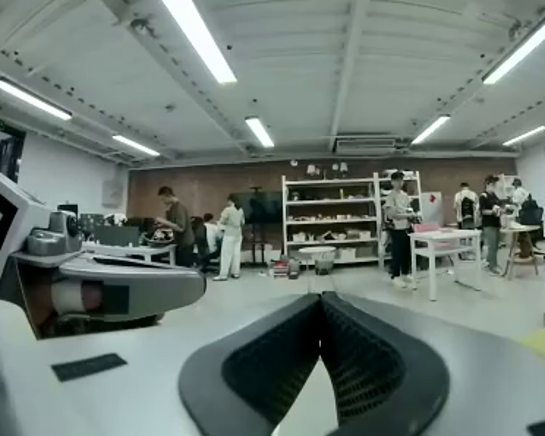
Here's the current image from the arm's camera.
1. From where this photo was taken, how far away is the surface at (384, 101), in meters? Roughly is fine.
Approx. 2.86 meters.
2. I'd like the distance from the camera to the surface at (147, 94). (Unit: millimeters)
Approx. 2808 millimeters.
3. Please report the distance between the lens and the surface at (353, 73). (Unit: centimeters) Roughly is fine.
Approx. 230 centimeters.
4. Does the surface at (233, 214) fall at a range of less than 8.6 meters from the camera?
Yes.
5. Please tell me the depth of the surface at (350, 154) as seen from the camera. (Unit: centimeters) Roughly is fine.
Approx. 466 centimeters.
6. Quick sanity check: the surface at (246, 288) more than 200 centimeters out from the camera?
Yes.
